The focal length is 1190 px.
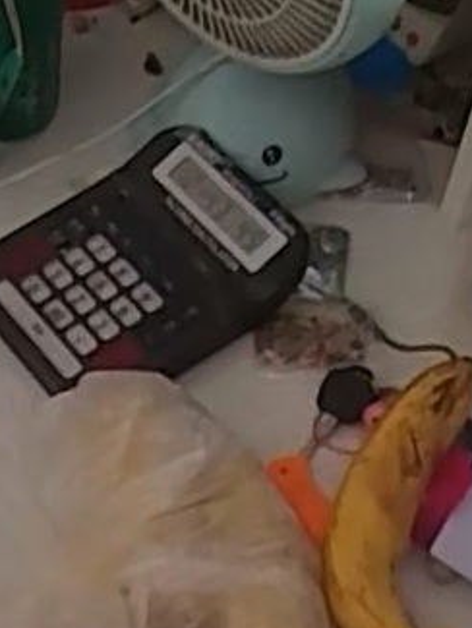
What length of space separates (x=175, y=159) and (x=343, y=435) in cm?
21.4

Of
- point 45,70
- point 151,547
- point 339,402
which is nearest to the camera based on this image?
point 151,547

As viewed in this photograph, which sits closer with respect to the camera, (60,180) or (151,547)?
(151,547)

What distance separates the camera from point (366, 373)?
0.705 m

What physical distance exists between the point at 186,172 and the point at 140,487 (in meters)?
0.249

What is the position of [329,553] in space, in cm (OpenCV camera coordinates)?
(4.5, 11.6, 58.8)

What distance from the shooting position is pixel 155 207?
765 millimetres

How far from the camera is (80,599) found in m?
0.556

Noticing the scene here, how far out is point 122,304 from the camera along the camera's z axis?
0.710 meters

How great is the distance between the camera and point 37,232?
74.0 cm

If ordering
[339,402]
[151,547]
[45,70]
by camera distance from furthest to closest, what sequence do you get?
[45,70] → [339,402] → [151,547]

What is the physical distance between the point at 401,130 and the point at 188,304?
272mm

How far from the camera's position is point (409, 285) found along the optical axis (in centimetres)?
77.2

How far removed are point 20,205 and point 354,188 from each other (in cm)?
23.3

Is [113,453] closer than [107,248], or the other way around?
[113,453]

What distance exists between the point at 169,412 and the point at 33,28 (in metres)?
0.291

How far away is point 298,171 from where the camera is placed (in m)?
0.796

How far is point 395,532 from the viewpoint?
1.980ft

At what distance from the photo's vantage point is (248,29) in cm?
68.7

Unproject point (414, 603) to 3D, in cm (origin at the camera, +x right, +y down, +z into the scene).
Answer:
(9.2, 15.0, 63.3)

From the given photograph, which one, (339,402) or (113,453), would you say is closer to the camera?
(113,453)

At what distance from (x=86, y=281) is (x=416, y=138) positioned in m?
0.306

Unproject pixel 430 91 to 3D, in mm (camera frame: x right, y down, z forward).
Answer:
(144, -166, 892)
